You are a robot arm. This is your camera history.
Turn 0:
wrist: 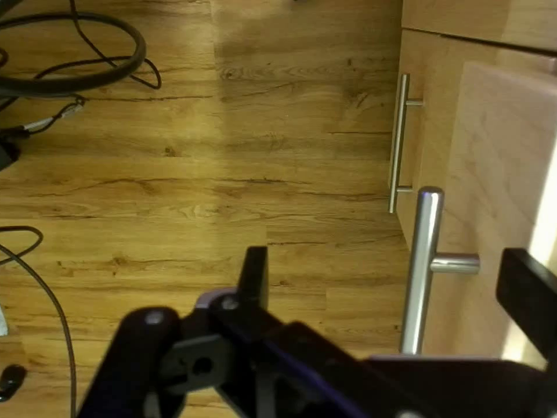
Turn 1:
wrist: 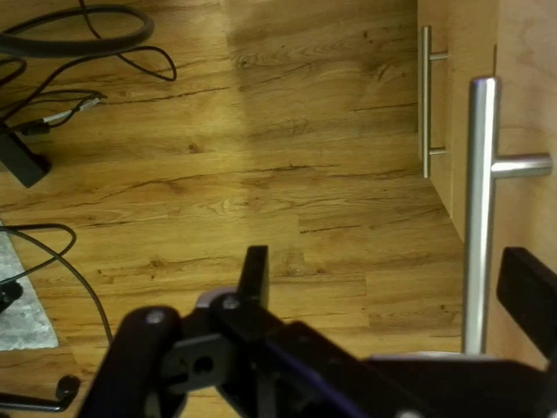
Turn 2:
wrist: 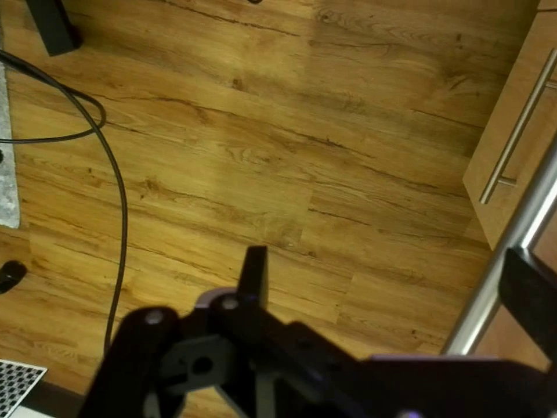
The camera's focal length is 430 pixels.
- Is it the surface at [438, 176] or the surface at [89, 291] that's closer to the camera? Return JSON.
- {"value": "surface at [438, 176]"}
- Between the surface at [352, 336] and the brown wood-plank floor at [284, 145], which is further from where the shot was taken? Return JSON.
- {"value": "surface at [352, 336]"}
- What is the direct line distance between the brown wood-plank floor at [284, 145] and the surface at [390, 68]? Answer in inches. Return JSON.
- {"value_in": 10.8}
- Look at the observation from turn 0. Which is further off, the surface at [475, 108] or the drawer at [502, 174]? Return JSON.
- {"value": "surface at [475, 108]"}
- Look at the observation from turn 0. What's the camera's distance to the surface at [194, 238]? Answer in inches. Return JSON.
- {"value_in": 42.5}
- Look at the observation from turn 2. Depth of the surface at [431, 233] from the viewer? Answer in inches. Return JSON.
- {"value_in": 36.8}
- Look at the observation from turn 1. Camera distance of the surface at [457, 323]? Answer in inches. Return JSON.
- {"value_in": 42.6}
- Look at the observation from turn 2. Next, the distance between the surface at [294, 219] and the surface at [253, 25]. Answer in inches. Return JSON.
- {"value_in": 16.9}
